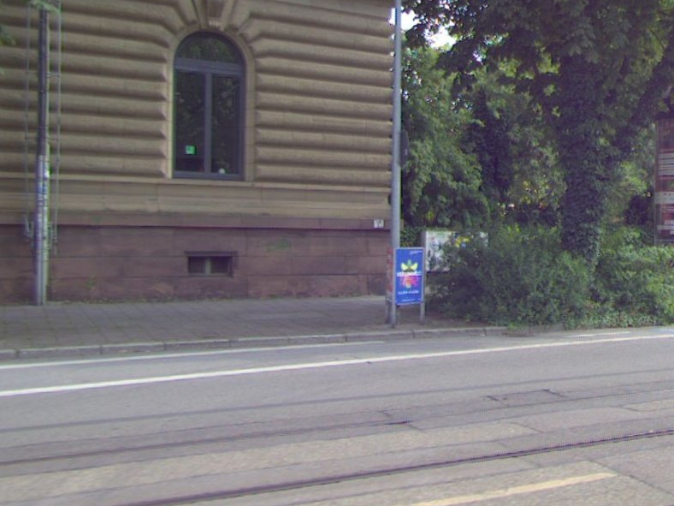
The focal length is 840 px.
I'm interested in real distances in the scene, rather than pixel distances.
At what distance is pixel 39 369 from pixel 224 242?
896cm

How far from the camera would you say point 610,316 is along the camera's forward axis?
1463cm

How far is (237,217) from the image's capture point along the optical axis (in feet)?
61.8

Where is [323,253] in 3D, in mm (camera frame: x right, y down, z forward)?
(-247, 21, 19481)

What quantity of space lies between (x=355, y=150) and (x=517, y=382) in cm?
1211

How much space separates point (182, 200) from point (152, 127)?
1523 millimetres

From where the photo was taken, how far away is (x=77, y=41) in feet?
58.8

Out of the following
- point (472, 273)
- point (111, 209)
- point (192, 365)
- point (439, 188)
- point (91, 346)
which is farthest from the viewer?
point (439, 188)

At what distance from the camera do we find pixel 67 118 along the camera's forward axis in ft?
58.6

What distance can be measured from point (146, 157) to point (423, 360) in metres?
10.1

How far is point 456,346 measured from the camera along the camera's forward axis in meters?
11.2

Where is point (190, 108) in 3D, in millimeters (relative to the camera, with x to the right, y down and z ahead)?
(-4532, -4471, 28758)

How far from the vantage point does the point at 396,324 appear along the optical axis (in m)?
13.4

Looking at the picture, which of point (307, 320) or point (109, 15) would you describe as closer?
point (307, 320)

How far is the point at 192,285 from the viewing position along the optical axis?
18.6 metres

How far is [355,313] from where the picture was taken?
14887mm

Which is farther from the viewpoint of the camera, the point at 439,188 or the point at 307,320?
the point at 439,188

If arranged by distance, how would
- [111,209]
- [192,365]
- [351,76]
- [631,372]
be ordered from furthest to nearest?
[351,76], [111,209], [192,365], [631,372]

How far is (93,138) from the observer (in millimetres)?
18093

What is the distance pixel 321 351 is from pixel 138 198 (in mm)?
8507

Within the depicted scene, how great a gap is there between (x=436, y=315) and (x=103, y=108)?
8.16m

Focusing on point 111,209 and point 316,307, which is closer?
point 316,307

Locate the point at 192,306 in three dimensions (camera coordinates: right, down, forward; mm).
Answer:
(-2456, 921, 15992)
